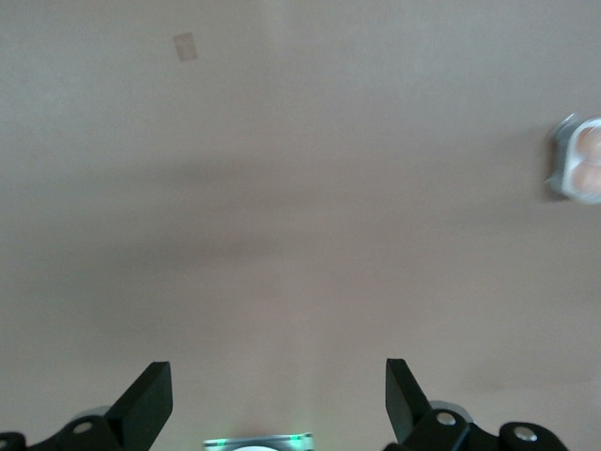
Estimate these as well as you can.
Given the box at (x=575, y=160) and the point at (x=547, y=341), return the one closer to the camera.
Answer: The box at (x=575, y=160).
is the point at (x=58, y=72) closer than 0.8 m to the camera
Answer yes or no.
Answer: Yes.
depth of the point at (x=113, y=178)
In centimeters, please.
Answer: About 49.2 cm.
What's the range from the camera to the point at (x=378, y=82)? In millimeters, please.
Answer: About 457 mm.
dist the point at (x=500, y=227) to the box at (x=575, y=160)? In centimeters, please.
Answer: About 12.5 cm.
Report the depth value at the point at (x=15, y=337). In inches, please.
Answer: About 22.5 in.
